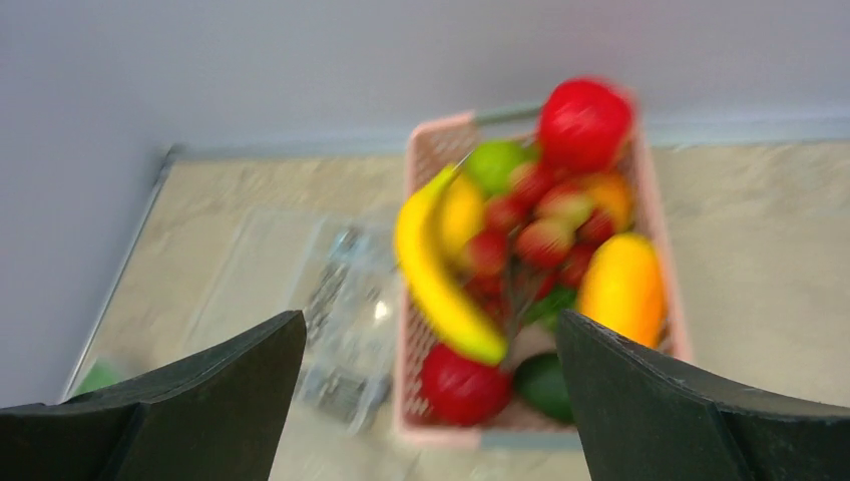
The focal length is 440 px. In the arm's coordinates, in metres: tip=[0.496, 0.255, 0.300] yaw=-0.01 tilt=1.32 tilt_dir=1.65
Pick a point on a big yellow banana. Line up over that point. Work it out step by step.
Big yellow banana: at (461, 325)
Going straight down, the gripper lands at: (526, 414)
Error right in the picture ≈ -0.032 m
Error up in the picture ≈ 0.055 m
Picture right, in the arm's axes = (cos(yaw), sin(yaw)) = (cos(-0.01), sin(-0.01)) = (1.000, -0.010)
Picture up, in the arm's axes = (-sin(yaw), cos(yaw)) = (0.010, 1.000)
Move = error right · picture right + error up · picture up = -0.032 · (1.000, -0.010) + 0.055 · (0.010, 1.000) = (-0.031, 0.055) m
New position = tip + move = (0.496, 0.255) + (-0.031, 0.055) = (0.465, 0.310) m
Distance to move = √((-0.031)² + 0.055²) = 0.063 m
Lined up before moving (within 0.02 m)? 0.063 ≥ 0.02, so no
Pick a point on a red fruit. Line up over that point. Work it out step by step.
Red fruit: at (464, 391)
Going straight down, the gripper lands at: (526, 414)
Error right in the picture ≈ -0.039 m
Error up in the picture ≈ 0.013 m
Picture right, in the arm's axes = (cos(yaw), sin(yaw)) = (cos(-0.01), sin(-0.01)) = (1.000, -0.010)
Picture up, in the arm's axes = (-sin(yaw), cos(yaw)) = (0.010, 1.000)
Move = error right · picture right + error up · picture up = -0.039 · (1.000, -0.010) + 0.013 · (0.010, 1.000) = (-0.039, 0.013) m
New position = tip + move = (0.496, 0.255) + (-0.039, 0.013) = (0.457, 0.268) m
Distance to move = √((-0.039)² + 0.013²) = 0.041 m
Lined up before moving (within 0.02 m)? 0.041 ≥ 0.02, so no
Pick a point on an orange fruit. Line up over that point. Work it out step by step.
Orange fruit: at (620, 293)
Going straight down, the gripper lands at: (526, 414)
Error right in the picture ≈ 0.081 m
Error up in the picture ≈ 0.065 m
Picture right, in the arm's axes = (cos(yaw), sin(yaw)) = (cos(-0.01), sin(-0.01)) = (1.000, -0.010)
Picture up, in the arm's axes = (-sin(yaw), cos(yaw)) = (0.010, 1.000)
Move = error right · picture right + error up · picture up = 0.081 · (1.000, -0.010) + 0.065 · (0.010, 1.000) = (0.082, 0.064) m
New position = tip + move = (0.496, 0.255) + (0.082, 0.064) = (0.578, 0.319) m
Distance to move = √(0.082² + 0.064²) = 0.104 m
Lined up before moving (within 0.02 m)? 0.104 ≥ 0.02, so no
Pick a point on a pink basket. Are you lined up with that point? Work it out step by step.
Pink basket: at (444, 139)
Going straight down, the gripper lands at: (526, 414)
Error right in the picture ≈ -0.049 m
Error up in the picture ≈ 0.259 m
Picture right, in the arm's axes = (cos(yaw), sin(yaw)) = (cos(-0.01), sin(-0.01)) = (1.000, -0.010)
Picture up, in the arm's axes = (-sin(yaw), cos(yaw)) = (0.010, 1.000)
Move = error right · picture right + error up · picture up = -0.049 · (1.000, -0.010) + 0.259 · (0.010, 1.000) = (-0.046, 0.259) m
New position = tip + move = (0.496, 0.255) + (-0.046, 0.259) = (0.450, 0.514) m
Distance to move = √((-0.046)² + 0.259²) = 0.263 m
Lined up (within 0.02 m)? 0.263 ≥ 0.02, so no
